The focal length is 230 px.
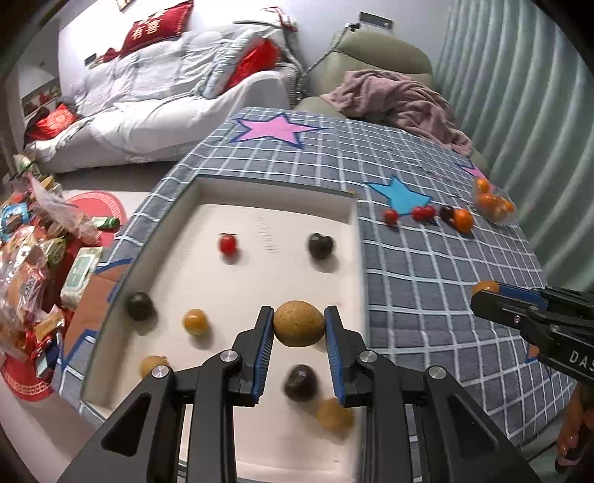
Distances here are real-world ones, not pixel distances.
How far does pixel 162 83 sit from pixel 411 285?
1.914 m

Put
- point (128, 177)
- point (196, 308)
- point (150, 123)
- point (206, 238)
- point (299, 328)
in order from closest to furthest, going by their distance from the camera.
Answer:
point (299, 328)
point (196, 308)
point (206, 238)
point (150, 123)
point (128, 177)

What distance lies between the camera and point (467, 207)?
36.1cm

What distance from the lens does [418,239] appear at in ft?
0.917

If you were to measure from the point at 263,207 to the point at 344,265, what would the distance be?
4.88 inches

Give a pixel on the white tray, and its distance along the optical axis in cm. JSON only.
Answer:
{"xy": [259, 222], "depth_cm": 26.1}

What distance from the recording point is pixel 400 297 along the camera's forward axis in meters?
0.218

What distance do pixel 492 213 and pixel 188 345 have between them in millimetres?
524

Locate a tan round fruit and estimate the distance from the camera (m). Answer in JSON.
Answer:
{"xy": [299, 323], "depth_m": 0.103}

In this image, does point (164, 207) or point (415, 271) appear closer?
point (415, 271)

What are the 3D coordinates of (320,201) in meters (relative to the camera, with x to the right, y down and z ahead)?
(0.026, -0.064, 0.275)

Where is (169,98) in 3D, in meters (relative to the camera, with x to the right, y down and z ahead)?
(-0.794, -0.952, 0.992)

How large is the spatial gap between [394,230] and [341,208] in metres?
0.078

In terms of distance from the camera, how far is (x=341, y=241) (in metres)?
0.256

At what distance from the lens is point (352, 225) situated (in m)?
0.256

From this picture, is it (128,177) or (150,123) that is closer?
(150,123)

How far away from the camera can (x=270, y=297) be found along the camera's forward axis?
20.2cm

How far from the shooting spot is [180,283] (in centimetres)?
19.9

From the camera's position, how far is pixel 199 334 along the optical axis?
163 millimetres
